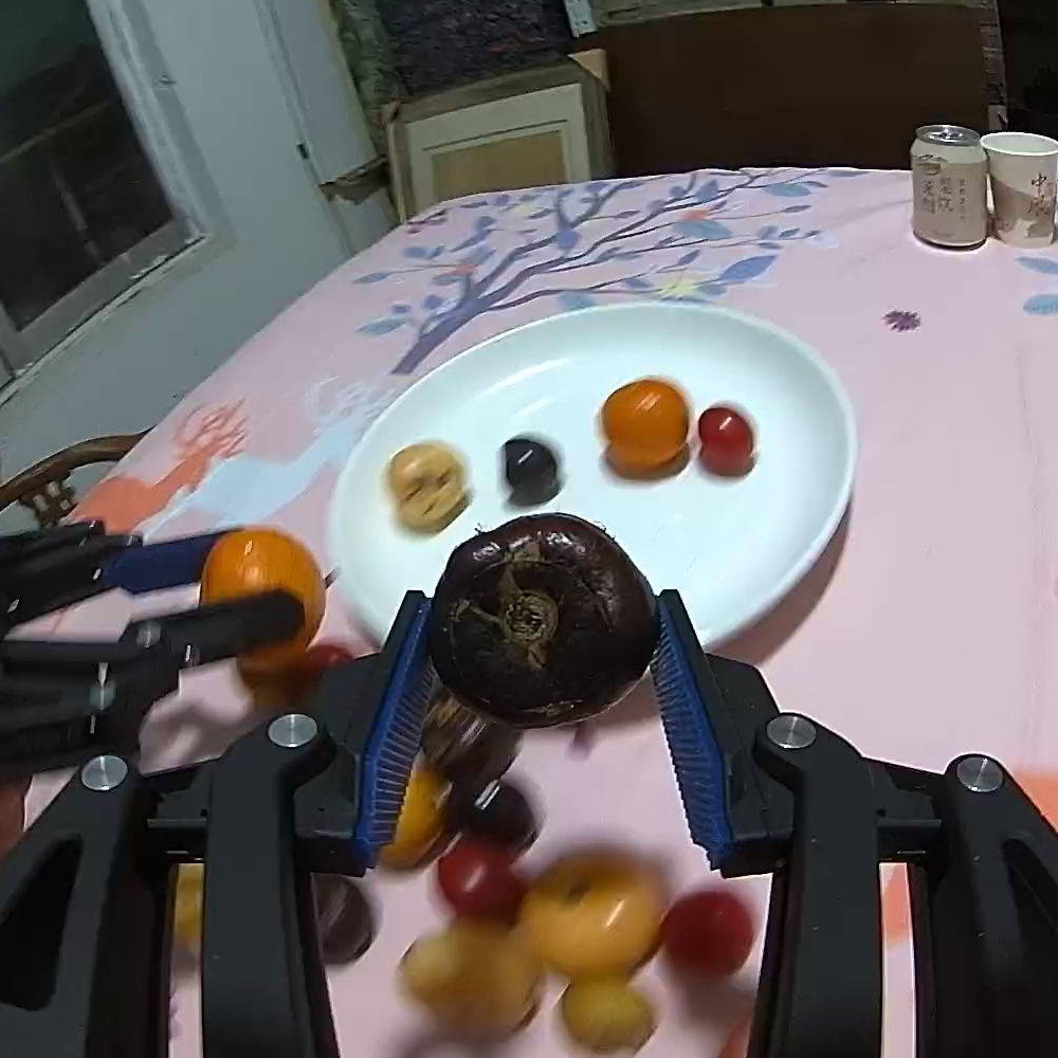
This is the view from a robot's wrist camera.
Q: Which side of the dark purple fruit at 543,627, left or right in the image, would need padding to protect it from a sideways knock against the bigger orange-yellow fruit at 250,561? Format: JSON
A: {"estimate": "left"}
Q: Which side of the red cherry tomato at 708,928, right or left, should a spoon go if it must sit between the red cherry tomato at 708,928 and the dark purple fruit at 543,627 in the picture? Format: JSON
A: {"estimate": "left"}
Q: With sorted(objs, key=lambda o: -o.x), would the bigger orange-yellow fruit at 250,561 appear before or after a detection at the image's centre column? Format: JSON
A: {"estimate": "after"}
Q: Reading the photo row by row from the top, which of the red cherry tomato at 708,928 or the dark purple fruit at 543,627 would you reach first? Format: JSON
A: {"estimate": "the dark purple fruit"}
